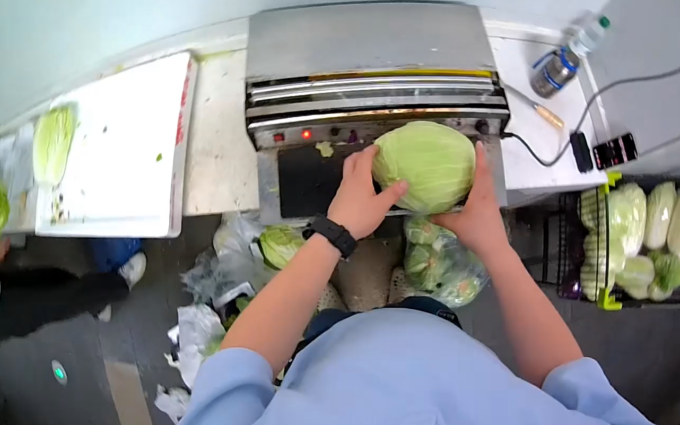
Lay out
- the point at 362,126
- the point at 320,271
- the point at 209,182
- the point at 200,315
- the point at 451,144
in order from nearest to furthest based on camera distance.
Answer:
the point at 320,271, the point at 451,144, the point at 362,126, the point at 209,182, the point at 200,315

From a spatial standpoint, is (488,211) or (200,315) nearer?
(488,211)

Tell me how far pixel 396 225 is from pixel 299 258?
43.51 inches

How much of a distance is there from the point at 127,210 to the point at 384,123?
62.8 cm

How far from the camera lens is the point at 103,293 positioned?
1.398 m

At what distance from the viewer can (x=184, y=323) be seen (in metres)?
1.077

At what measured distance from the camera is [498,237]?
1.339 feet

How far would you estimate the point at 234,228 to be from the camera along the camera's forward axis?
1.348 m

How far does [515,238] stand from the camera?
144.3cm

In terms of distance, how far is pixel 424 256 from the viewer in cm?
132.8

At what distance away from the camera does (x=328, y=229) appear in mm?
399

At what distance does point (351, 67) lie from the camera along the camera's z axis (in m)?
0.560

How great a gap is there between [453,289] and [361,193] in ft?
3.366

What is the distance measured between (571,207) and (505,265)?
829mm

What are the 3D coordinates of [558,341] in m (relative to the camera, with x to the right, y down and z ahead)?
(0.279, 0.169, 0.328)

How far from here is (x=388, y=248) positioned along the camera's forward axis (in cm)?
145.8

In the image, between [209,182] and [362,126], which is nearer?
[362,126]

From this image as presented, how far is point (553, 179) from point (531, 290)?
452mm

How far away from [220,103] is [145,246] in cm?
109.0

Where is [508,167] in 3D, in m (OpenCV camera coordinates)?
(0.426, -0.113, 0.742)

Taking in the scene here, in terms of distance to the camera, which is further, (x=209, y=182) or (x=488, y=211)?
(x=209, y=182)

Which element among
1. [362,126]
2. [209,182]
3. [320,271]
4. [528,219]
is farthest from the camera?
[528,219]

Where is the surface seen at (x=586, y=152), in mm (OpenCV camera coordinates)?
(644, -155, 668)
